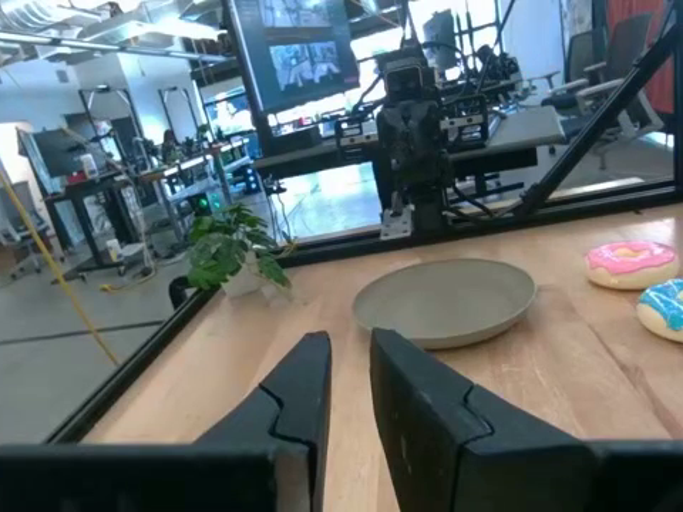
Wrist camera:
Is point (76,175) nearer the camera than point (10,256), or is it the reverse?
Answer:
point (76,175)
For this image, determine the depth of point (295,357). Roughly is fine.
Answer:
0.1 meters
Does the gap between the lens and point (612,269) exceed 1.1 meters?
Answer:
no
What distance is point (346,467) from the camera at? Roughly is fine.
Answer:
0.3 meters
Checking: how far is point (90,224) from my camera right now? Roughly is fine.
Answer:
4.1 meters
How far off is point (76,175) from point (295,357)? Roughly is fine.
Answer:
4.6 meters
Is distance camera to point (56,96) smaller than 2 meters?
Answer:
no
